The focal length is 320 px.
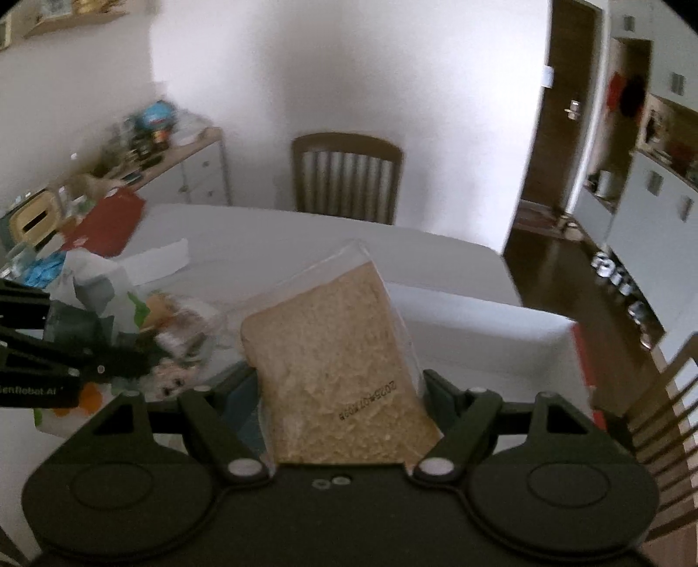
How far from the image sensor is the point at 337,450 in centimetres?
10.5

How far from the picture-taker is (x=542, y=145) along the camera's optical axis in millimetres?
2290

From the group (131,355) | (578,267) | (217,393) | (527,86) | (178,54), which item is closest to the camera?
(217,393)

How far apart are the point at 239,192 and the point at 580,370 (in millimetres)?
1477

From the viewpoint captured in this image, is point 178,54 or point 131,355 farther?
point 178,54

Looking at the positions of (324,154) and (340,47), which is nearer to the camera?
(340,47)

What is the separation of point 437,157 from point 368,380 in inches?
49.22

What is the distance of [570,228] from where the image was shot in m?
2.196

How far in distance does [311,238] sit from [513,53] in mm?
1049

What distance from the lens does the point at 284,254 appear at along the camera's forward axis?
1.868 ft

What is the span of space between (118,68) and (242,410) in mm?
1501

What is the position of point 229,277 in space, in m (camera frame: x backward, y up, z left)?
(-0.517, 0.032, 0.188)

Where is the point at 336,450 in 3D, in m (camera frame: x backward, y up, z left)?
(-0.106, -0.054, 0.002)

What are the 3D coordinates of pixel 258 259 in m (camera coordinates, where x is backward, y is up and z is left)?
(-0.558, 0.067, 0.149)

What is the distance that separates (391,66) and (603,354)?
5.790 feet

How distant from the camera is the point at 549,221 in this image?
7.917ft

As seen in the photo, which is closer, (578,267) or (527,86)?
(527,86)

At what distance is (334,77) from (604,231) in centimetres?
230.4

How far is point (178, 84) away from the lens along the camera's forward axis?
1.079 metres

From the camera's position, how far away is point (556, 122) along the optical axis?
2.112 m

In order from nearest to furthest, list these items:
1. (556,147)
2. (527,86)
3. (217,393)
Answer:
1. (217,393)
2. (527,86)
3. (556,147)

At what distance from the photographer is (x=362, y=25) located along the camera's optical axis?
2.828 feet

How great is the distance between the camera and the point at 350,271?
14.6 centimetres
